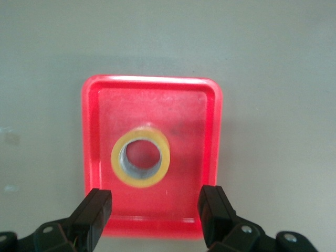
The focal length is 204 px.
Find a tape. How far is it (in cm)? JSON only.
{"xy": [141, 182], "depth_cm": 39.0}
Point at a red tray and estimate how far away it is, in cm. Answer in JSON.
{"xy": [189, 132], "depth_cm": 42.0}
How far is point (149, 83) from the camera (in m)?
0.39
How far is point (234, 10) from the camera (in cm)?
38.0
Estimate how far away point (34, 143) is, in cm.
42.7
